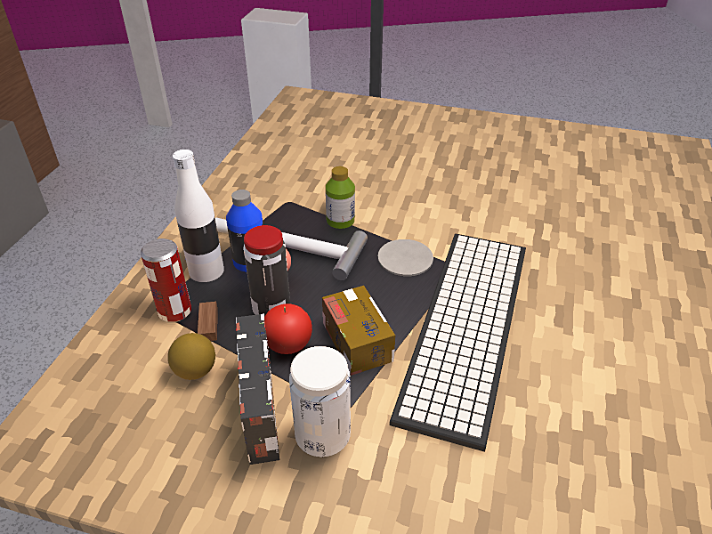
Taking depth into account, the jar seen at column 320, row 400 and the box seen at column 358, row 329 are 188 mm apart.
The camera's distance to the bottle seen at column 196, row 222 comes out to 987 mm.
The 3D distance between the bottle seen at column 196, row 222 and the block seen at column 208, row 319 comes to 155 mm.
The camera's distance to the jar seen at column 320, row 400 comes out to 735 mm.
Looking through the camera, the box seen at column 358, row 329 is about 905 mm away.
